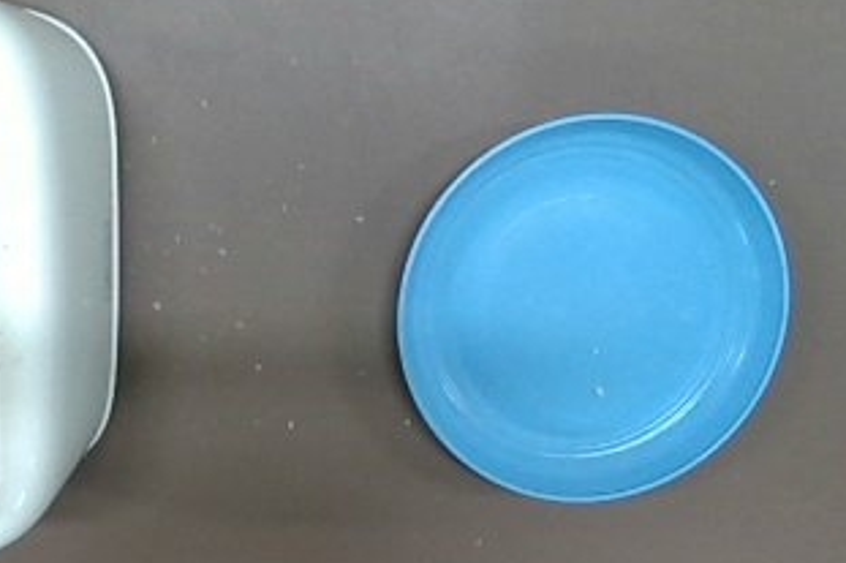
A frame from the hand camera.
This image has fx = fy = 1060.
* **the blue plate est. width:** 7.8 inches
* **the blue plate camera depth:** 21.5 inches
